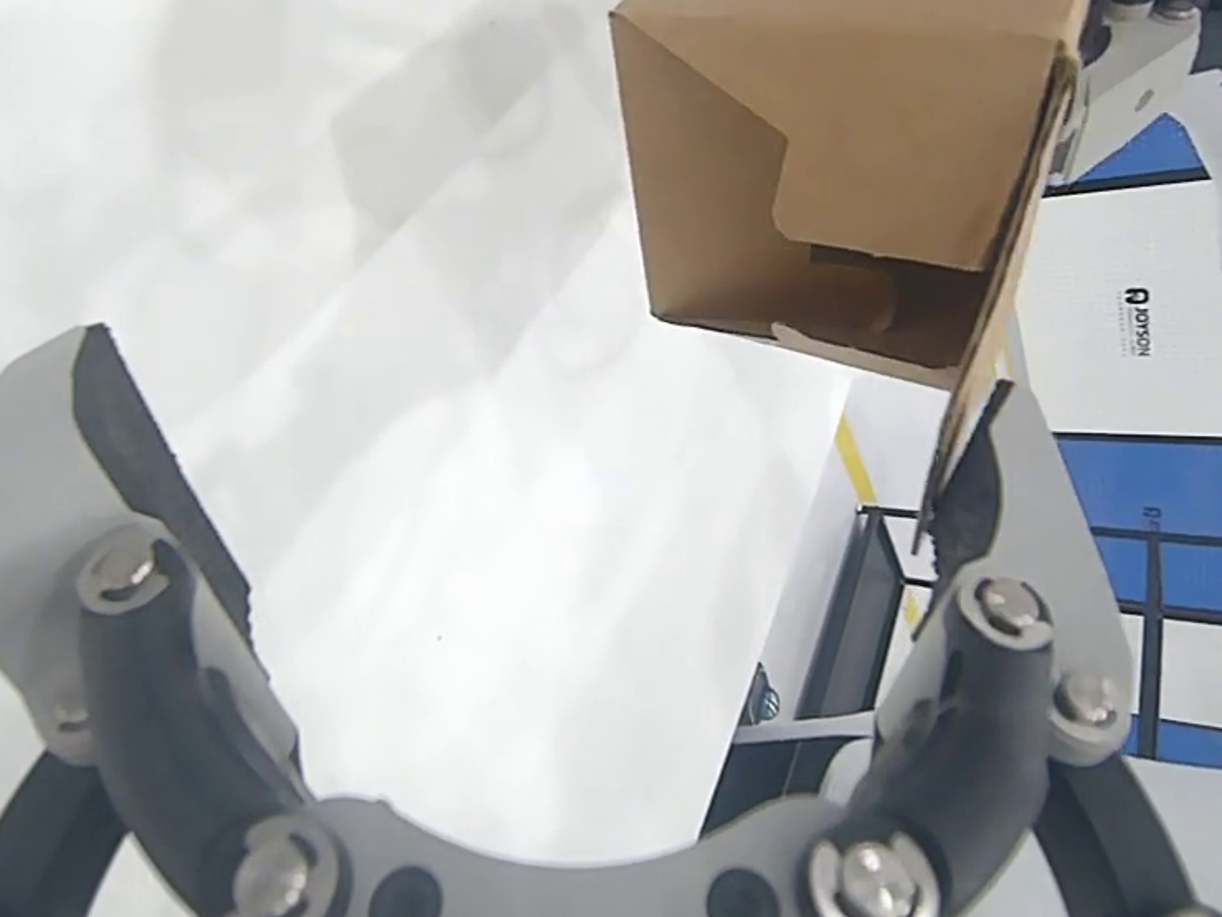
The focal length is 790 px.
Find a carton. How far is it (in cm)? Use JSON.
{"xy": [884, 91], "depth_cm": 12.8}
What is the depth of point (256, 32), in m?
0.205
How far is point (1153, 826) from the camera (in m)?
0.072
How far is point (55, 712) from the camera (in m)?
0.075
